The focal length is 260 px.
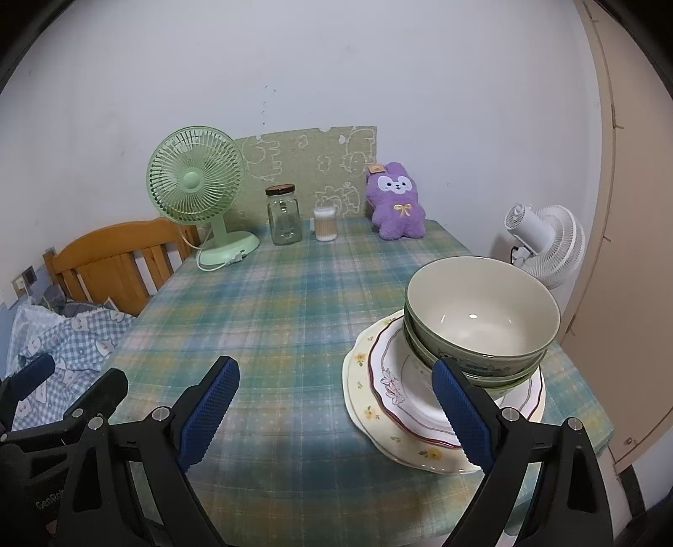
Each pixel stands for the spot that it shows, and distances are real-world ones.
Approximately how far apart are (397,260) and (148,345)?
49.5cm

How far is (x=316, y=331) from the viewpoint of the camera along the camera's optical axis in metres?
0.355

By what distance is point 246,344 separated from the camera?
0.337 meters

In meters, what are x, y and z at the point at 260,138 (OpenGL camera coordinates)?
(-0.202, 0.409, -0.604)

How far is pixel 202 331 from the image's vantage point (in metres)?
0.364

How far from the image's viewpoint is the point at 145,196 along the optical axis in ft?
2.093

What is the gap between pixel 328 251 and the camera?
57.8 cm

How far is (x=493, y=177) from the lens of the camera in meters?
0.678

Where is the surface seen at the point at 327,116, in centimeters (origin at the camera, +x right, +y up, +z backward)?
(-1.9, 46.0, -58.5)

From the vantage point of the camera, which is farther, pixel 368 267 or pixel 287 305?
pixel 368 267

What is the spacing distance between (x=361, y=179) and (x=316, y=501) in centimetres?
72.0

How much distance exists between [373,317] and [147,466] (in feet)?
1.135

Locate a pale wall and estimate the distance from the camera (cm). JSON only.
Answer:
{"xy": [336, 76], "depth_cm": 52.2}

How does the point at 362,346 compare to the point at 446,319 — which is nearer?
the point at 446,319

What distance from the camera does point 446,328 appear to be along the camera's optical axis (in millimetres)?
212

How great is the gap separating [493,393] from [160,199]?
2.025 ft

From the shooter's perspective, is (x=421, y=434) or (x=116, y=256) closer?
(x=421, y=434)

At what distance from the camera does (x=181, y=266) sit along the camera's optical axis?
1.914ft
